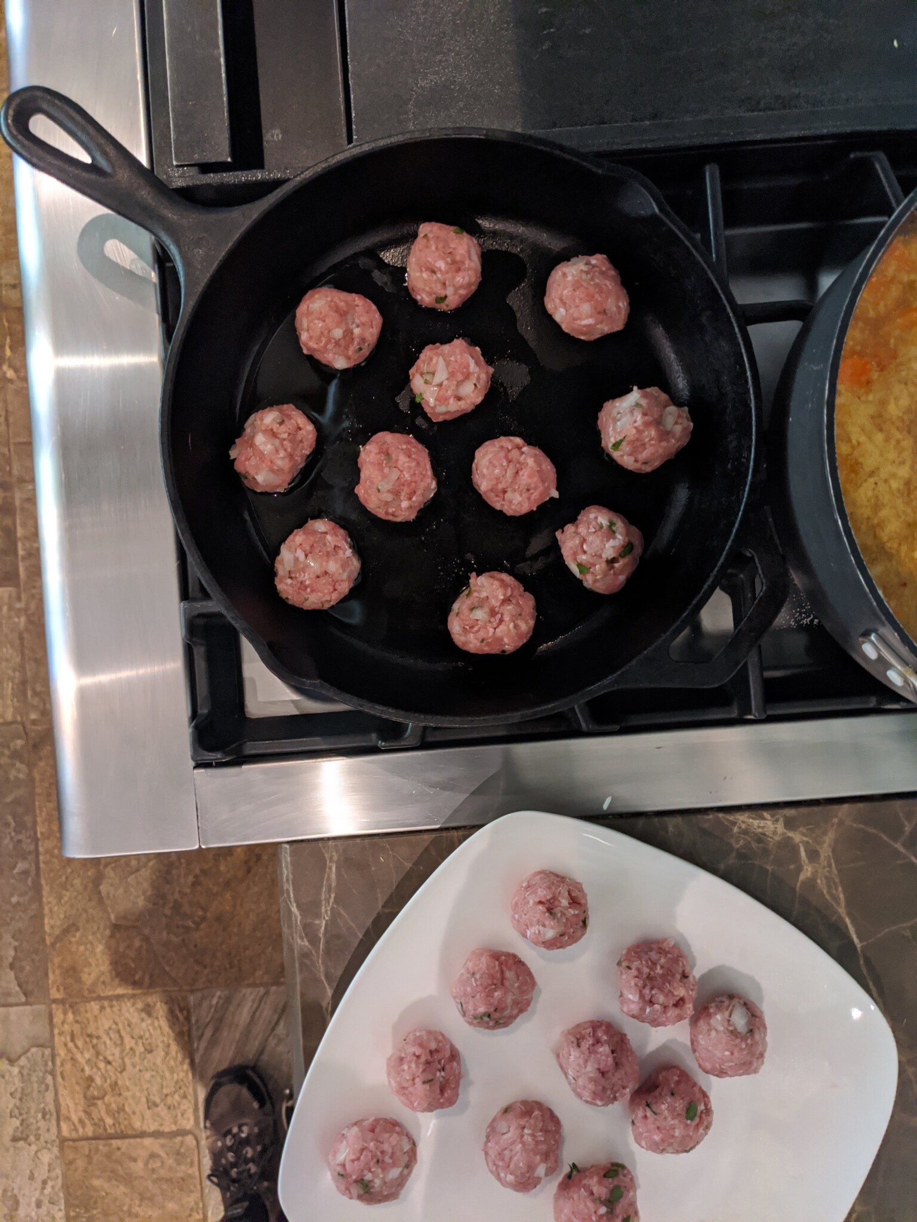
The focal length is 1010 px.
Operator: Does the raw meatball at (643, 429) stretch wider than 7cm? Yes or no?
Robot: no
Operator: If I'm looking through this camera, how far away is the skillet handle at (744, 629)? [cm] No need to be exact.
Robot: 49
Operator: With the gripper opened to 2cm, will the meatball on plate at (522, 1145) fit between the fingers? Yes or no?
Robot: no
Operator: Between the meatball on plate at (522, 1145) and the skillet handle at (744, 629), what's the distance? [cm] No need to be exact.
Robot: 31
